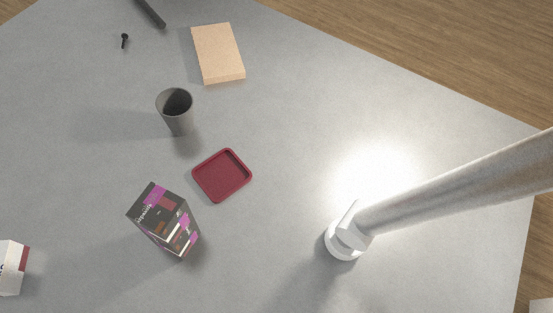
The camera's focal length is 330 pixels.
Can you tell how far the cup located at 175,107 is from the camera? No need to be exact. about 0.83 m
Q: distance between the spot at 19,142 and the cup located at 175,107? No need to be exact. about 0.38 m
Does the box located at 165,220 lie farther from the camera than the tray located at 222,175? no
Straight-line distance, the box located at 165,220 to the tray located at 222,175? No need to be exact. about 0.28 m
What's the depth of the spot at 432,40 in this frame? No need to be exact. about 2.08 m
